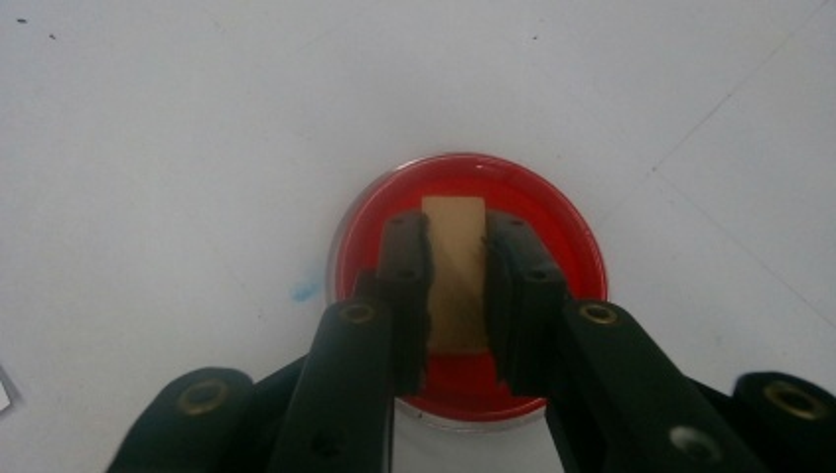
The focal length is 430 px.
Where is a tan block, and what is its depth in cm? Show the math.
Location: (454, 259)
Opposite edges: (453, 197), (455, 355)
Apparent span = √((455 - 453)² + (355 - 197)²) = 158 px
Real span ≈ 3.7 cm
Depth = focal length × real span / apparent span = 430 × 3.7 / 158 = 10.1 cm
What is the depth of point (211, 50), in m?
0.154
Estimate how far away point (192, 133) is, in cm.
14.2
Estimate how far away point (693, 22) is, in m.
0.181
